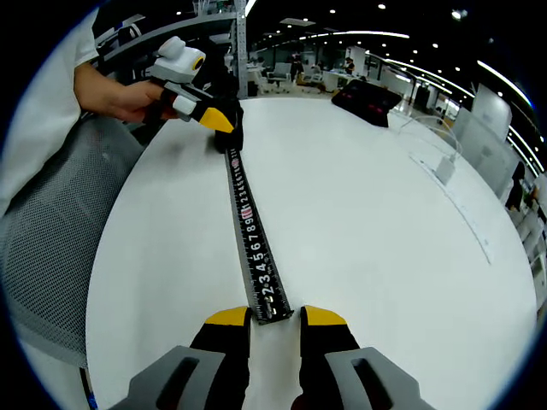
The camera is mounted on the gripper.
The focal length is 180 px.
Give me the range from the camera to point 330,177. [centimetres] 22.2
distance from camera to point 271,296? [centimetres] 12.0
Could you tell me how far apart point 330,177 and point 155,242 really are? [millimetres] 219
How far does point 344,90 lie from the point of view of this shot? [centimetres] 49.4
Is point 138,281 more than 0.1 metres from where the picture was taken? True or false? true
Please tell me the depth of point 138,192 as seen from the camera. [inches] 8.3
